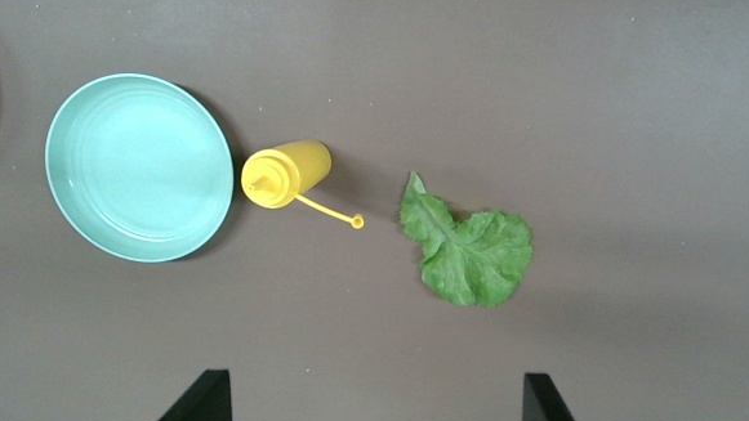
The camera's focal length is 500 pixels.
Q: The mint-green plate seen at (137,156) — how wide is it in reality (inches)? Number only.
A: 7.8
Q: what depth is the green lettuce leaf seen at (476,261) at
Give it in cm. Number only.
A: 54.1
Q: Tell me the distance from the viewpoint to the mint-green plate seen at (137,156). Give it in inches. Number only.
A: 21.0
